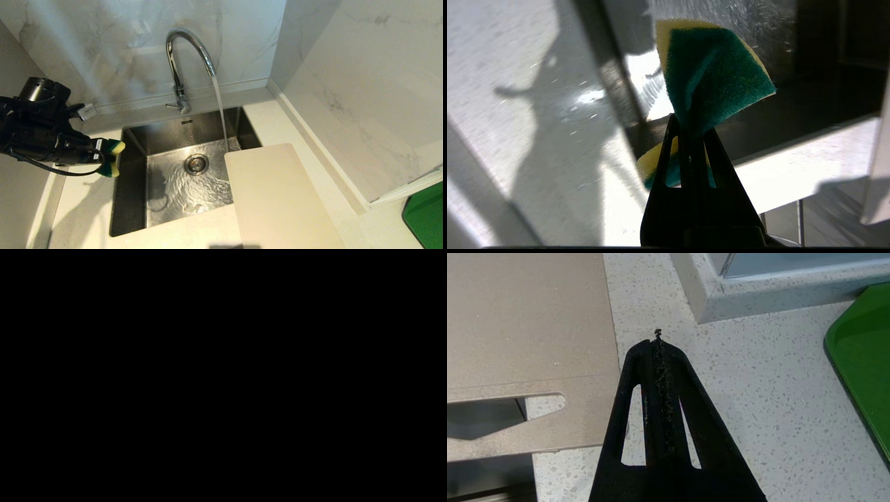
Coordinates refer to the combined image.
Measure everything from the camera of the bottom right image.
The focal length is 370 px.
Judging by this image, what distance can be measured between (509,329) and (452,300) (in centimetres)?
6.4

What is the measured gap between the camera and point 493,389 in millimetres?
291

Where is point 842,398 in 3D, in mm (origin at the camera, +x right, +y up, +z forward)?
(151, -19, 351)

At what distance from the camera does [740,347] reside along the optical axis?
353 mm

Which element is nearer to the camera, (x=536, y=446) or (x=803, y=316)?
(x=536, y=446)

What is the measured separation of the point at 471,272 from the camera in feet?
1.109

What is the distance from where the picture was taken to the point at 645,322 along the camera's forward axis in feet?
1.138

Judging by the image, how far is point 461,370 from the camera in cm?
29.3

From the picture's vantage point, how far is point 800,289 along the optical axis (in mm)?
360

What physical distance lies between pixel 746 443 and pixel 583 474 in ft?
0.435

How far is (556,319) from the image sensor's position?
1.083 ft

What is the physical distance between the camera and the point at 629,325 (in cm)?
34.2

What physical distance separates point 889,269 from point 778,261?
0.123 meters

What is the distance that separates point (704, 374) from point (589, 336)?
10.7cm

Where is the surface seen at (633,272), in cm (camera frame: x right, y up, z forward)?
(-3.7, 10.5, 37.3)
